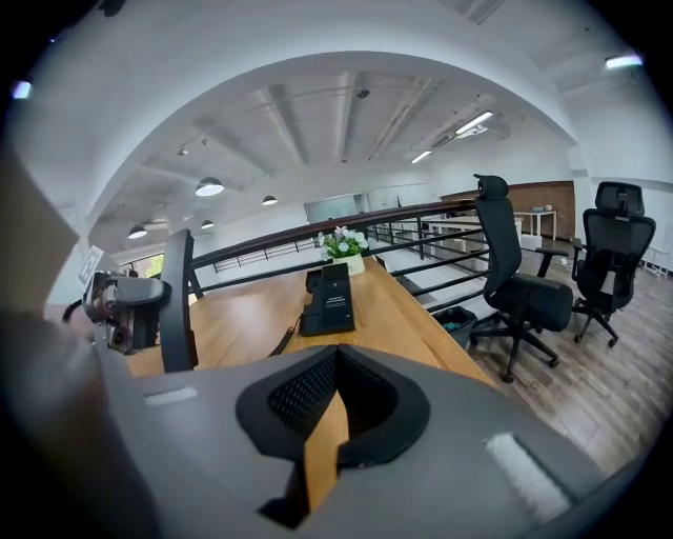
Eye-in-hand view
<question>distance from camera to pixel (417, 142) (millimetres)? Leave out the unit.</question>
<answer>4295</answer>
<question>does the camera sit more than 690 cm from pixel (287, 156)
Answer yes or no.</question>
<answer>No.</answer>
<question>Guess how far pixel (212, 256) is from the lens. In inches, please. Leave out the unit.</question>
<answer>36</answer>
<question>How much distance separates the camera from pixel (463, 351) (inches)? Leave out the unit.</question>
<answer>8</answer>
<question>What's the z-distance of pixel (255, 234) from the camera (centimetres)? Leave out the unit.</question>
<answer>621</answer>
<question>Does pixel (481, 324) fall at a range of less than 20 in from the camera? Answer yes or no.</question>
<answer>No.</answer>
